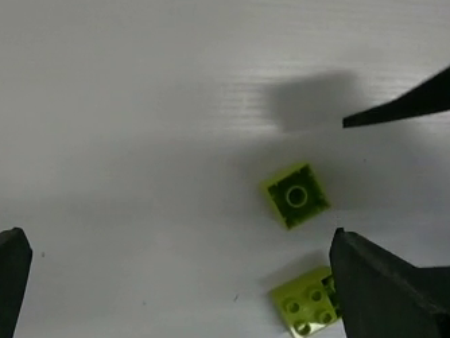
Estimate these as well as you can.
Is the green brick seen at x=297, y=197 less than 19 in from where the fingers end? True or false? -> True
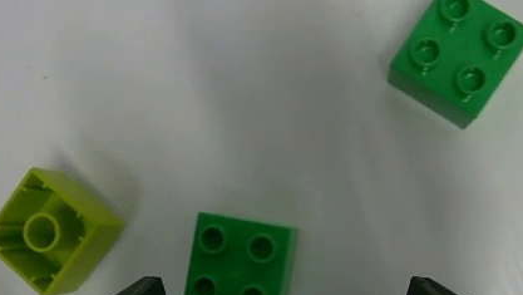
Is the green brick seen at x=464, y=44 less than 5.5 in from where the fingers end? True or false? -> True
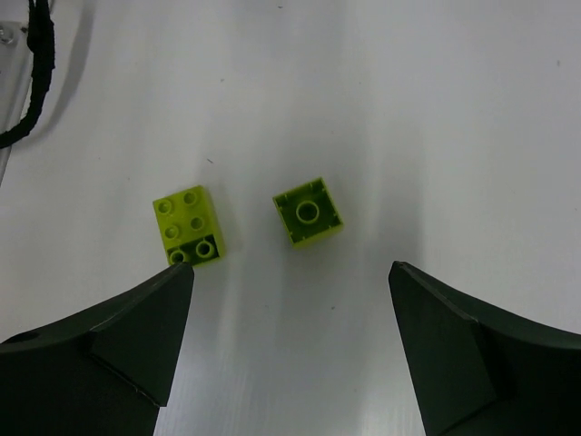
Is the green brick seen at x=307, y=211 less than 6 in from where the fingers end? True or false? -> True
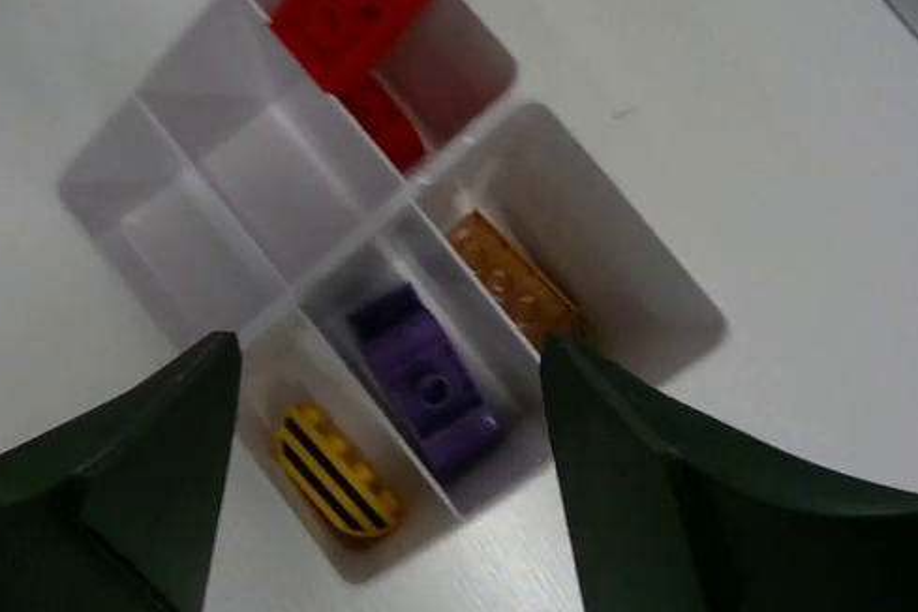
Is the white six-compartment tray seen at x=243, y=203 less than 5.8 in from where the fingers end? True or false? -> False
